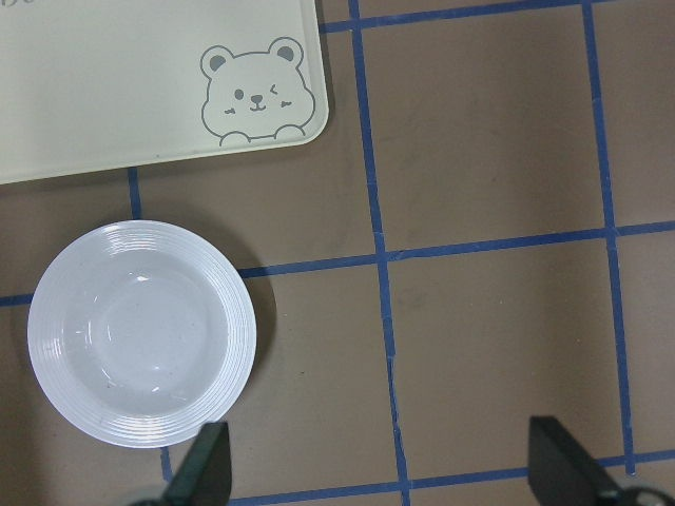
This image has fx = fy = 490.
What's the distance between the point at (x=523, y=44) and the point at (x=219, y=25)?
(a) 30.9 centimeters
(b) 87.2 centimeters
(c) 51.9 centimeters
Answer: (a) 30.9 centimeters
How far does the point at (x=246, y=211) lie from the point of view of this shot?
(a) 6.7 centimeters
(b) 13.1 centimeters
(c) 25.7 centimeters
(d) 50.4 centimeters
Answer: (d) 50.4 centimeters
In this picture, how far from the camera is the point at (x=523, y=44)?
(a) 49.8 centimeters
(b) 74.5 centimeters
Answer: (a) 49.8 centimeters
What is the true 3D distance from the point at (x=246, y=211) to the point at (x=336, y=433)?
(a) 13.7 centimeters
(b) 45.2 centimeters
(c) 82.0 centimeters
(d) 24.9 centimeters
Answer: (d) 24.9 centimeters
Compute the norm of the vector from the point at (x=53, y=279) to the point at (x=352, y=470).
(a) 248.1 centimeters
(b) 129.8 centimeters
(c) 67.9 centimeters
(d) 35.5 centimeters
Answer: (d) 35.5 centimeters
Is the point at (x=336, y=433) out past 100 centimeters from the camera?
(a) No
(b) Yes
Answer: (a) No
